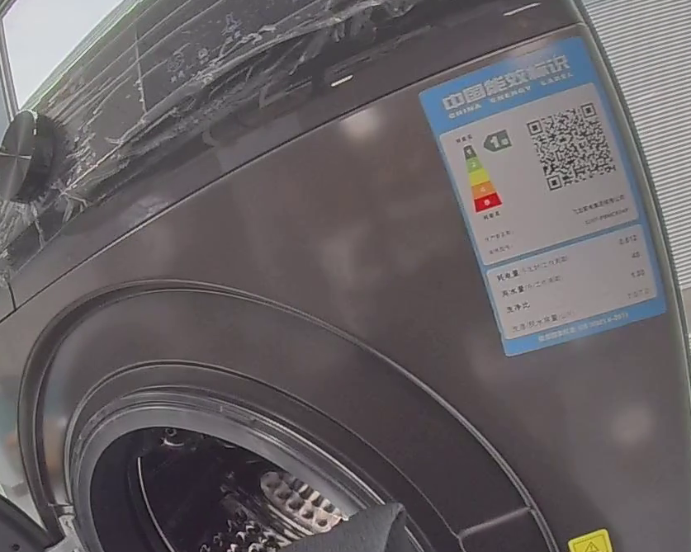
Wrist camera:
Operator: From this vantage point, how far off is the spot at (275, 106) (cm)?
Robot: The spot at (275, 106) sits about 17.8 centimeters away.
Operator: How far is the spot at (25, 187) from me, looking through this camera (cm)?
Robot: The camera is 22.2 centimeters from the spot at (25, 187).
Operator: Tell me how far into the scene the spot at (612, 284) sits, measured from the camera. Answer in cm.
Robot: Around 14.8 centimeters.
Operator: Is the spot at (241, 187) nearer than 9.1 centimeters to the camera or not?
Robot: No
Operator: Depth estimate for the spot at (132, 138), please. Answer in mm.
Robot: It's about 197 millimeters away.
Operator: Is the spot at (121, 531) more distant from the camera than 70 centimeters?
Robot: No
